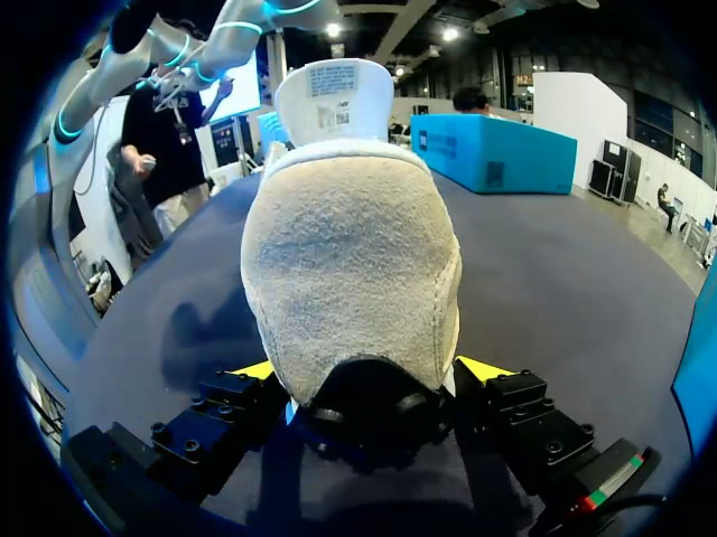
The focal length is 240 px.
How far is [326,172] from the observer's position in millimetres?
60

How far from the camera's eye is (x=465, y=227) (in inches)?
10.55

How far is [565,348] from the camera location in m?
0.120

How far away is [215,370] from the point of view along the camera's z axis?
12.9cm

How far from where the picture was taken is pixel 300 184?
0.198ft

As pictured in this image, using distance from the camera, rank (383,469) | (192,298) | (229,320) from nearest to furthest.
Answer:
(383,469) < (229,320) < (192,298)

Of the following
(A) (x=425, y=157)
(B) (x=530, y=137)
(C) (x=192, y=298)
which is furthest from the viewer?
(A) (x=425, y=157)

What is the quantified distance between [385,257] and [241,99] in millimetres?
2029

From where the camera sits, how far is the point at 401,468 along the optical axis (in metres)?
0.084

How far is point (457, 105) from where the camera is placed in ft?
3.297

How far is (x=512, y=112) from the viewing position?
447.1 centimetres

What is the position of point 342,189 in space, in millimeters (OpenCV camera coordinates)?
(-9, -23, 61)

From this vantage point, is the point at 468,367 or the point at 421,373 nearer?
the point at 421,373

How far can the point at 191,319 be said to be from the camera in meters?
0.172

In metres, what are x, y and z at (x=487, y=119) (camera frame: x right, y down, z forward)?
(0.184, -0.253, 0.288)

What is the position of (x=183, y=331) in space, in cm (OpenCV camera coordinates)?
(-17.4, 5.2, 15.9)

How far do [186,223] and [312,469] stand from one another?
58.3 centimetres

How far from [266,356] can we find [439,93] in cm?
775.3

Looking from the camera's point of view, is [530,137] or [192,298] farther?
[530,137]

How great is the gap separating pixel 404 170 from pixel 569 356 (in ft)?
0.529

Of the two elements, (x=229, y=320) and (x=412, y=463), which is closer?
(x=412, y=463)

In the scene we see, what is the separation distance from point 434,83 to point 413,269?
7.831 meters

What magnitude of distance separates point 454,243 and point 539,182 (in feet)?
1.523
